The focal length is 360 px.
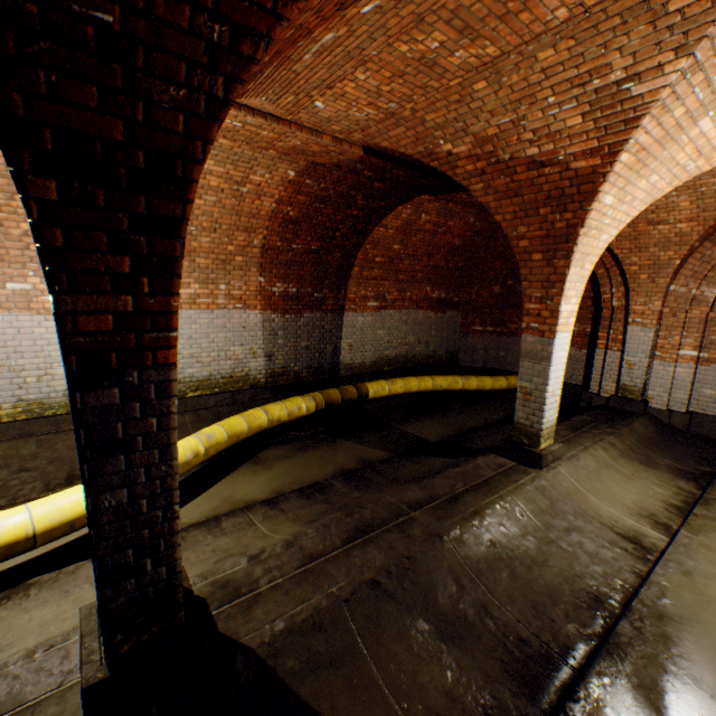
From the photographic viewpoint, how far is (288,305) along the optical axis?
7.73m

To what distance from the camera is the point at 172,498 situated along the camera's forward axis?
2.07m

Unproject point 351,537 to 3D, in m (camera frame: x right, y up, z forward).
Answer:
(-0.06, -1.72, 3.43)

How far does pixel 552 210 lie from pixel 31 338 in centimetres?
738

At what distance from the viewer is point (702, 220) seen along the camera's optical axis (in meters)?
6.26

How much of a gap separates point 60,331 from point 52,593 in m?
2.90

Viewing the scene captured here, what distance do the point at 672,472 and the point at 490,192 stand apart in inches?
208

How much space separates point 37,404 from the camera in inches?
216

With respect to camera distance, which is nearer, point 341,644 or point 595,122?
point 341,644

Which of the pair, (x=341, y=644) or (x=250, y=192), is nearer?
(x=341, y=644)

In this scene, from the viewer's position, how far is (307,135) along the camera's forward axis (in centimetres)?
460

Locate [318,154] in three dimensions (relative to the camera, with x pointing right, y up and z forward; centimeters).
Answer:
(-58, 296, 523)

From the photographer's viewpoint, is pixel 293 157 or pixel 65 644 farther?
pixel 293 157

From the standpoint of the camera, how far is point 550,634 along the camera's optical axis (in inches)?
113

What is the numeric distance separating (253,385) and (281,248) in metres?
2.88

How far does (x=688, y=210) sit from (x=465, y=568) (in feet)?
23.6

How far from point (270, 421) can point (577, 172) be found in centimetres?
551

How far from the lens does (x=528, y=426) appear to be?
5.12 meters

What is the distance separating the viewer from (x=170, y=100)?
1547 millimetres

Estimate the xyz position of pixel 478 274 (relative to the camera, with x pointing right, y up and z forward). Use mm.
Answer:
(3645, 2526, 10852)

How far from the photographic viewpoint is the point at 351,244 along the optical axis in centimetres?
805

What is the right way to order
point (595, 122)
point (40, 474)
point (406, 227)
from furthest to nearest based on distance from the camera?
point (406, 227), point (40, 474), point (595, 122)

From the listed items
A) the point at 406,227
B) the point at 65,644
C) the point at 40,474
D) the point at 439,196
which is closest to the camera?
the point at 65,644
